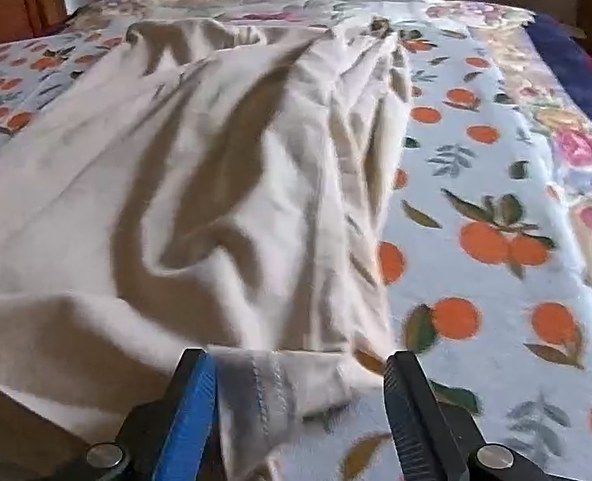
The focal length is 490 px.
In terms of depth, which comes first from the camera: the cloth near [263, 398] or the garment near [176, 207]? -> The cloth.
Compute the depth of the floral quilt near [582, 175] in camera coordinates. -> 668 millimeters.
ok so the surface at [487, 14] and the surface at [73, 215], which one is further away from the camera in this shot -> The surface at [487, 14].
